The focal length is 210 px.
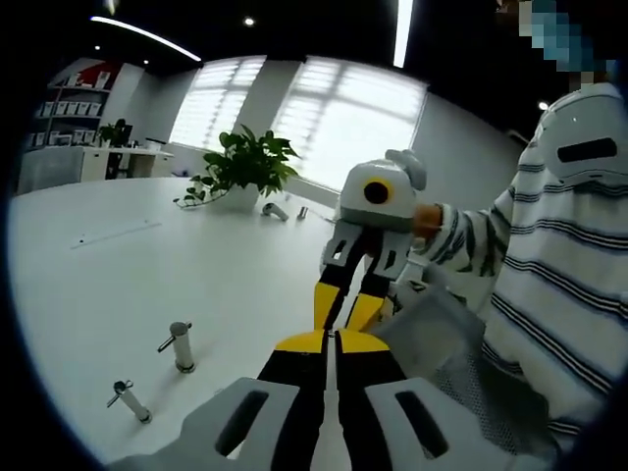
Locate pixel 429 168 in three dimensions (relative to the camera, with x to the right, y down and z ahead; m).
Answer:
(1.168, -0.823, 2.087)

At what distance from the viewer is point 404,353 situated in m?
0.26

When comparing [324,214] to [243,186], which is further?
[324,214]

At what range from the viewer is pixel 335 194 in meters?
2.36

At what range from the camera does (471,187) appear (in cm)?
201.2

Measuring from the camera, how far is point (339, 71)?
2074 mm

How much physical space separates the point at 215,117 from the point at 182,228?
10.264 feet

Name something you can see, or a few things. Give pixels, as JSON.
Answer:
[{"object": "red sign", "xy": [91, 74]}]

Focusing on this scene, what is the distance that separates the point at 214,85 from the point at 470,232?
400.4cm

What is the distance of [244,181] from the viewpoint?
0.72m

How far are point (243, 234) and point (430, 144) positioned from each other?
230.6cm

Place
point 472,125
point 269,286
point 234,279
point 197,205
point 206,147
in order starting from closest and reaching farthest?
point 234,279, point 269,286, point 197,205, point 472,125, point 206,147

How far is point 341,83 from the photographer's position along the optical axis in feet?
6.92

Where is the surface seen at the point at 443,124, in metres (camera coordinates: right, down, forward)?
(1.389, -1.394, 1.938)

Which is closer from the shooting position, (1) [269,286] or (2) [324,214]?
(1) [269,286]

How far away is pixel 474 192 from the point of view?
2.02 meters

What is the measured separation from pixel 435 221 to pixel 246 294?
335 millimetres

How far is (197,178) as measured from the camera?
2.273 ft
